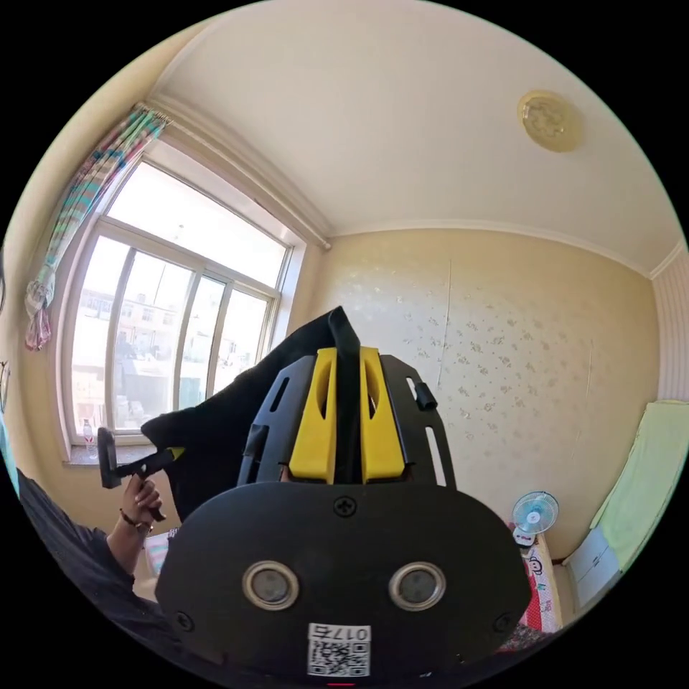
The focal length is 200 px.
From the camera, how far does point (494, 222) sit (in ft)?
4.482

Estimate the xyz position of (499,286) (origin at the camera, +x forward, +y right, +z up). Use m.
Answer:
(1.364, 1.364, 0.564)

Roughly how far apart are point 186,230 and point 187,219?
0.338 feet

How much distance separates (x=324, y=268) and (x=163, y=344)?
1.839 metres

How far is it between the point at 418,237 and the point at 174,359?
96.09 inches

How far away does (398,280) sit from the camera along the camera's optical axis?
5.965 ft

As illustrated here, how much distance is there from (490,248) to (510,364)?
3.486 feet

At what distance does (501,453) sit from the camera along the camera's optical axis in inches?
47.11

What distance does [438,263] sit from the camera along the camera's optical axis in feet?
5.412

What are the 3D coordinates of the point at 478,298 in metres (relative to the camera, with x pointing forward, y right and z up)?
(1.453, 1.168, 0.455)

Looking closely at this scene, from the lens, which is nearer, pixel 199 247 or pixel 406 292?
pixel 199 247

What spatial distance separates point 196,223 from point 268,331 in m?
1.261

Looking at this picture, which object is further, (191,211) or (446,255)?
(446,255)

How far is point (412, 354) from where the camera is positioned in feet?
5.515

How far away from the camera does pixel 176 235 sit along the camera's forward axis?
1.072m

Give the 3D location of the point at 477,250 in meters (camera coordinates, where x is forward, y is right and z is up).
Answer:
(1.474, 1.262, 0.946)

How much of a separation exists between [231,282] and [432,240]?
6.392ft

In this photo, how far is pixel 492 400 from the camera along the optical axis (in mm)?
1309

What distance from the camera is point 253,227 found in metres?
1.682

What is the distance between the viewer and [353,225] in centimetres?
208.5

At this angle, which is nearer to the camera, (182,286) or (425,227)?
(182,286)
